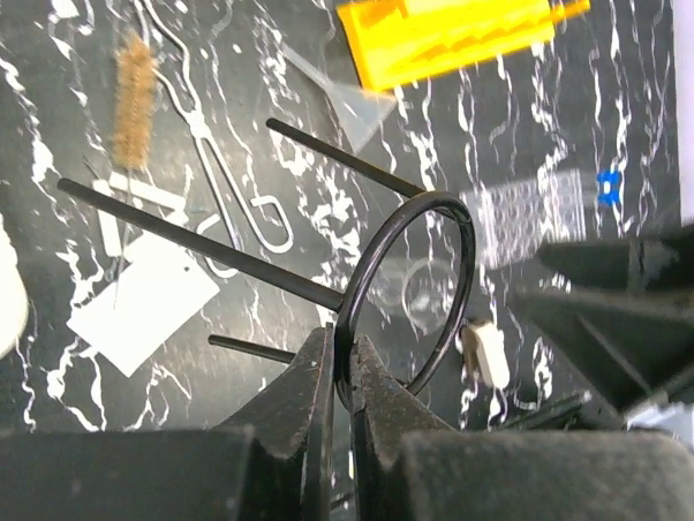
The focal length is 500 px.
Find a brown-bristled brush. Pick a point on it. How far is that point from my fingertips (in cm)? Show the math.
Where the fingertips would meet: pixel (341, 341), depth ≈ 14.9 cm
Brown-bristled brush: pixel (136, 62), depth ≈ 35.3 cm
Ahead = object depth - fingertip depth = 35.3 - 14.9 = 20.4 cm
Right of the fingertips ≈ -15.0 cm
Down from the fingertips ≈ -17.4 cm
Straight-line distance = √(ahead² + right² + down²) = √(20.4² + (-15.0)² + (-17.4)²) = 30.7 cm
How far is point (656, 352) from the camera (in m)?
0.233
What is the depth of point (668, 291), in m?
0.291
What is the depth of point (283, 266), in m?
0.433
